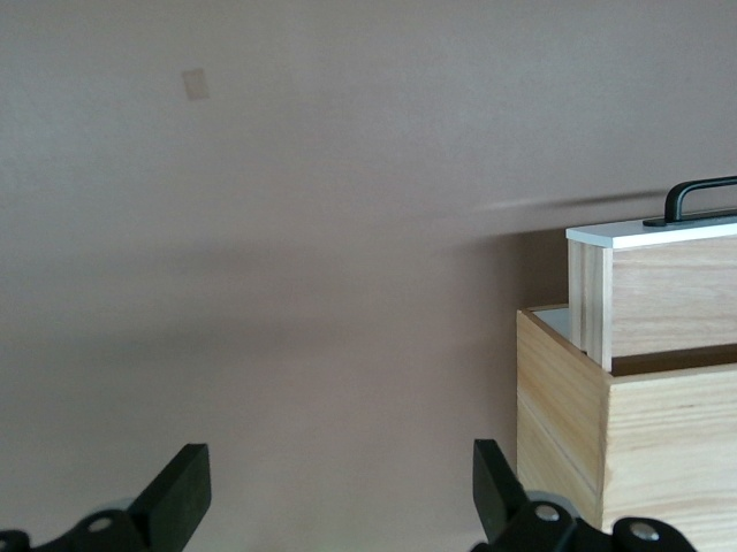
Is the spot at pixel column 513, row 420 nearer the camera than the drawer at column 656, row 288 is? No.
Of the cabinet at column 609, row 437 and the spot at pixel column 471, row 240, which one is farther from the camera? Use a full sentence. Of the pair the spot at pixel column 471, row 240 and the cabinet at column 609, row 437, the one farther out is the spot at pixel column 471, row 240.
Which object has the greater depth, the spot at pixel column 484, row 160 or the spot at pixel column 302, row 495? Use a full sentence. In terms of distance to the camera, between the spot at pixel column 484, row 160 and the spot at pixel column 302, row 495 the larger belongs to the spot at pixel column 302, row 495.
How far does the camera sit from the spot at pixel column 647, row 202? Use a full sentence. Looking through the camera, the spot at pixel column 647, row 202 is about 0.537 metres away.
